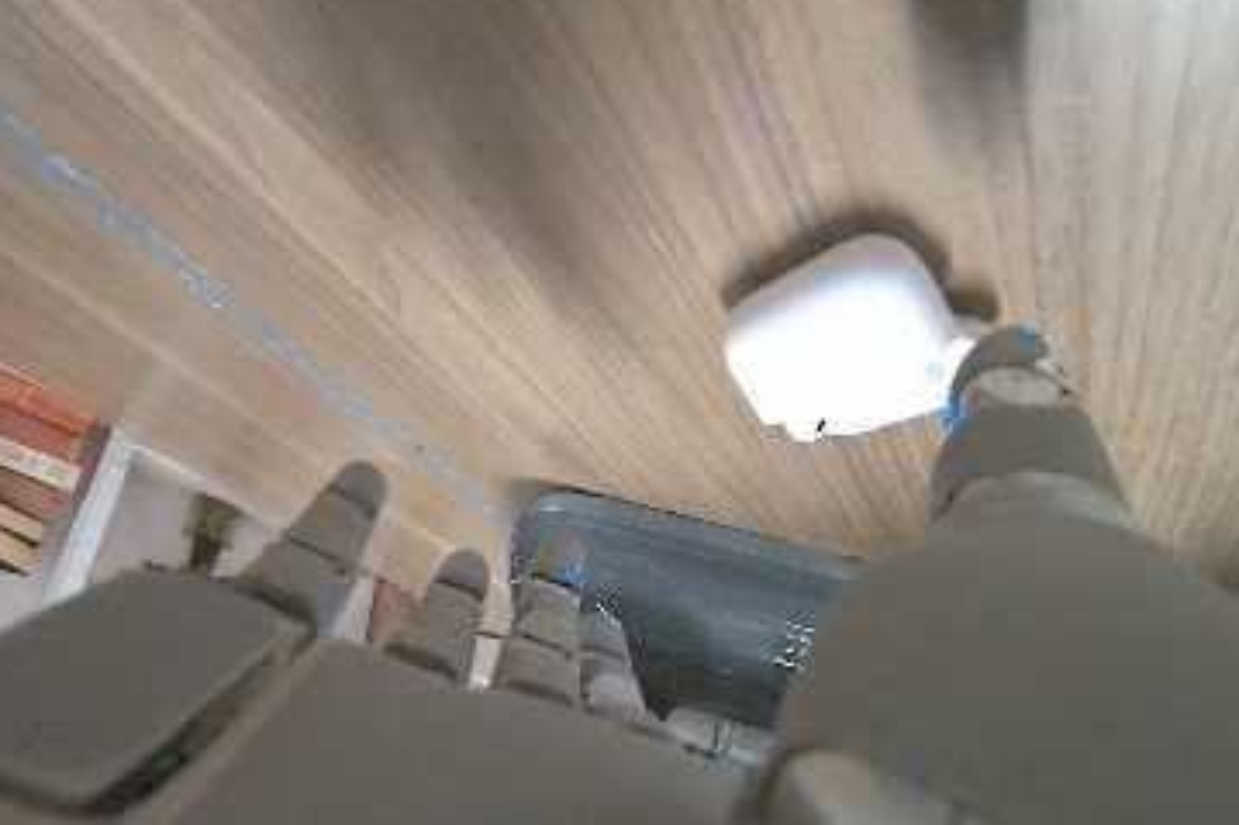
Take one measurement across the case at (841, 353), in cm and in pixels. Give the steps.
Real span ≈ 5.3 cm
Edge pixels: (749, 404), (943, 298)
Span in the image = √((943 - 749)² + (404 - 298)²) = 221 px
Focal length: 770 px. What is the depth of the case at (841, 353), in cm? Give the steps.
Distance = focal length · real span / span in the image = 770 · 5.3 / 221 = 18.5 cm
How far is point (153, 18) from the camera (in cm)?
18.3
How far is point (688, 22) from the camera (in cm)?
14.7
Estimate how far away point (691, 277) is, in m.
0.21
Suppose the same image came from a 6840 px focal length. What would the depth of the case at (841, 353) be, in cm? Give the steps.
Distance = focal length · real span / span in the image = 6840 · 5.3 / 221 = 164.0 cm
